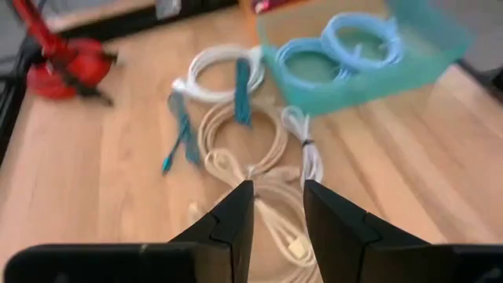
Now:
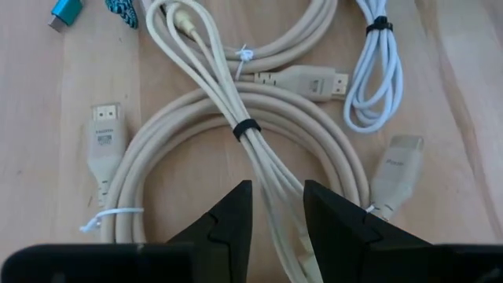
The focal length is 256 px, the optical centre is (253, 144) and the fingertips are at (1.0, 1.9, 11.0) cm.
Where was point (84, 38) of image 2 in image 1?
[175, 177]
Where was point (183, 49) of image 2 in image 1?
[222, 172]
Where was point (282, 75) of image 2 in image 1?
[269, 173]
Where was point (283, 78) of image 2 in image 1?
[269, 174]
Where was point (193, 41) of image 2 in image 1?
[227, 169]
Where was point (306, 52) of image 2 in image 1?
[277, 161]
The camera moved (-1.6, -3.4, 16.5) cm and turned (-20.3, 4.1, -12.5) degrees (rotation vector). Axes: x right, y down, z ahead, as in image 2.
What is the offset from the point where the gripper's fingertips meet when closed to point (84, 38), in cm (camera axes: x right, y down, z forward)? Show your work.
Match in image 1: (175, 177)
Lens distortion: small
Without the rotation = (175, 177) rotated by (20.3, -4.1, 12.5) degrees = (156, 64)
Disparity in x = 156 − 84 = 72 px
Pixels from centre = 156 − 253 = -97 px
Depth = (focal length × move right − pixels from centre × move ahead) ÷ disparity = (256 × (-1.6) − (-97) × 16.5) ÷ 72 = (-409.6 − (-1600.5)) ÷ 72 = 1190.9 ÷ 72 = 16.5 cm
Right of the camera ≈ -11.1 cm
Down from the camera ≈ -6.9 cm
From the fingertips = (right, down, depth) − fingertips = (-11.1, -6.9, 16.5) − (1.0, 1.9, 11.0) = (-12.1, -8.8, 5.5) cm
Between the fingers? no
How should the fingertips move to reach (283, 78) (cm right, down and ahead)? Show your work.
Match in image 1: (269, 174)
Lens distortion: small
Without the rotation = (269, 174) rotated by (20.3, -4.1, 12.5) degrees = (254, 84)
Disparity in x = 254 − 283 = -29 px
Pixels from centre = 254 − 253 = 1 px
Depth = (focal length × move right − pixels from centre × move ahead) ÷ disparity = (256 × (-1.6) − 1 × 16.5) ÷ (-29) = (-409.6 − 16.5) ÷ (-29) = -426.1 ÷ (-29) = 14.7 cm
Right of the camera = (x − centre x) × depth ÷ focal length = (283 − 253) × 14.7 ÷ 256 = 1.7 cm
Down from the camera = (y − centre y) × depth ÷ focal length = (78 − 144) × 14.7 ÷ 256 = -3.8 cm
From the fingertips = (right, down, depth) − fingertips = (1.7, -3.8, 14.7) − (1.0, 1.9, 11.0) = (0.7, -5.7, 3.7) cm
Between the fingers? no
